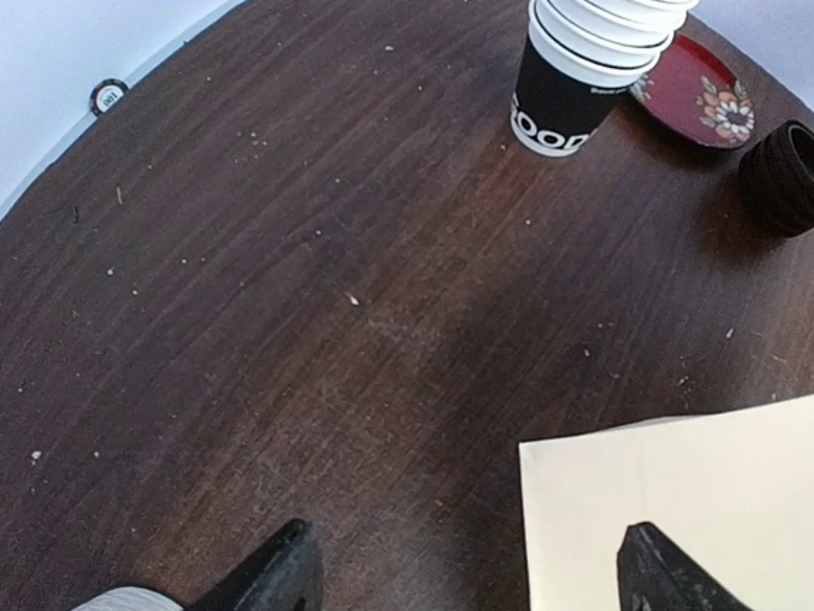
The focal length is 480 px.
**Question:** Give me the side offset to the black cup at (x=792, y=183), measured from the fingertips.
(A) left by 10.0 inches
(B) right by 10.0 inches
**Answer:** B

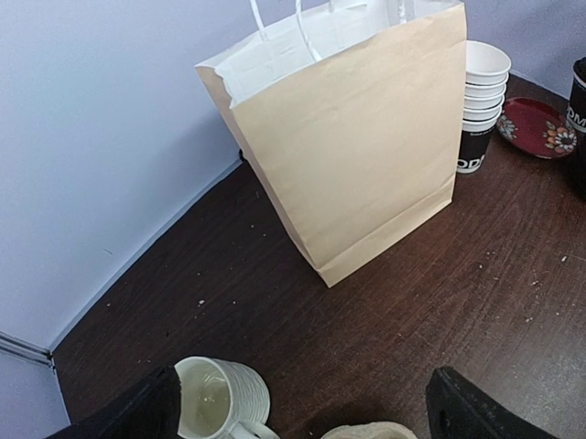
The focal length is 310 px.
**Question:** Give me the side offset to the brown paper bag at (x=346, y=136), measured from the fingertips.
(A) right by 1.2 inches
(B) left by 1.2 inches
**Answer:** A

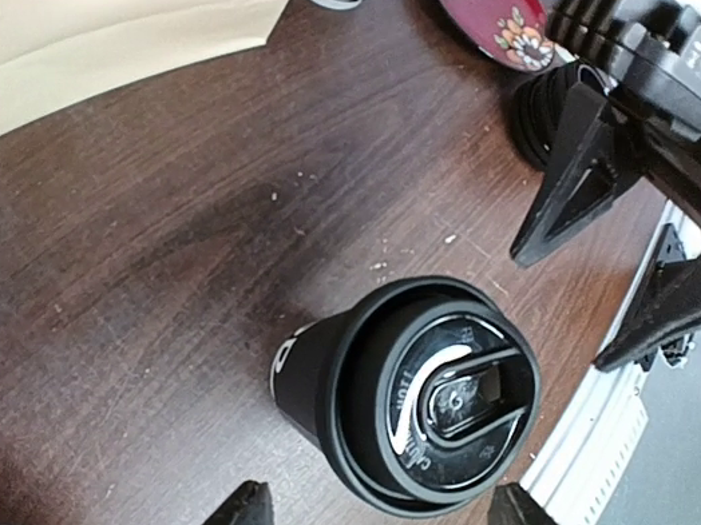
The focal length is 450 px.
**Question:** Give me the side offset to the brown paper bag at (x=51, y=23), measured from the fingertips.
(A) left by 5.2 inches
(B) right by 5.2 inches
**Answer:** A

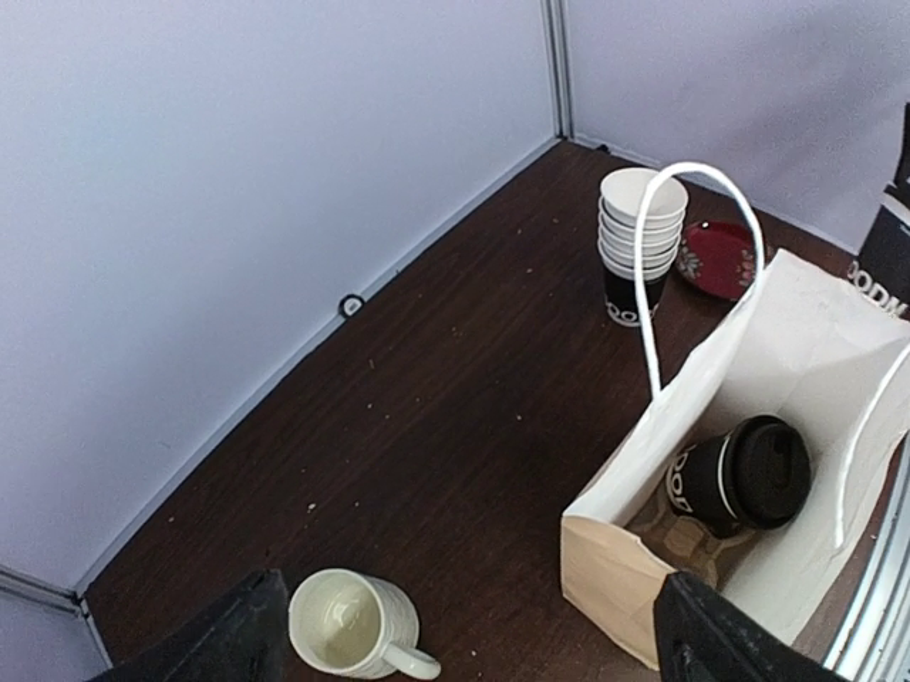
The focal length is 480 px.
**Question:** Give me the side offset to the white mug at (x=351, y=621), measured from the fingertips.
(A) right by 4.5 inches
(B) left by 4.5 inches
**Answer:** B

